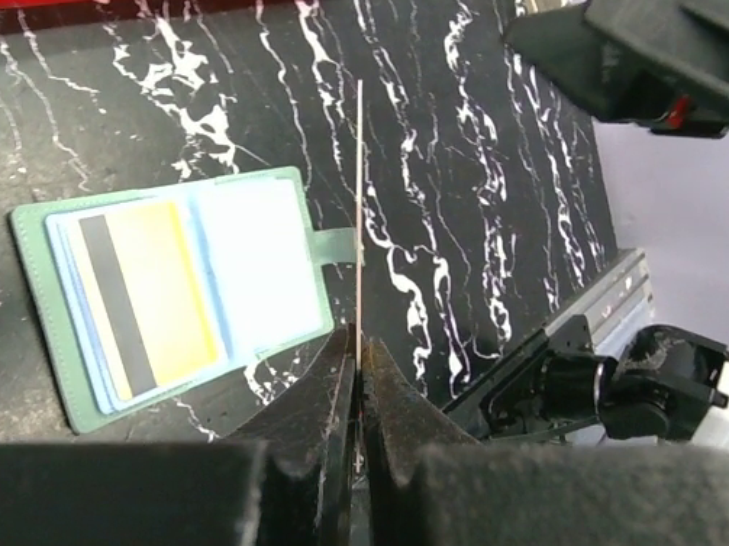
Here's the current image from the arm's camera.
Checking: how far is pixel column 164, row 119 from pixel column 457, row 315 in cm? Tell me briefly.
Close to 26.7 cm.
Which object, pixel column 12, row 126 or pixel column 257, row 396, has more distance to the camera? Answer in a sentence.
Pixel column 257, row 396 is farther.
Pixel column 490, row 388 or pixel column 316, row 336: which one is farther away from the camera? Tell me briefly.
Looks like pixel column 490, row 388.
distance from camera to pixel column 168, row 400 in cm? Answer in a sentence.
It's roughly 28.6 cm from the lens.
What distance is pixel column 164, row 119 from the camera at in cm? Answer in a sentence.
That's 29.3 cm.
Give me the depth of pixel column 457, row 315. Report lengths in cm. Answer in a sentence.
Its depth is about 45.7 cm.
how far is pixel column 168, row 400 from pixel column 490, row 388 in real life
Report lengths in cm. Answer in a sentence.
I'd say 29.1 cm.
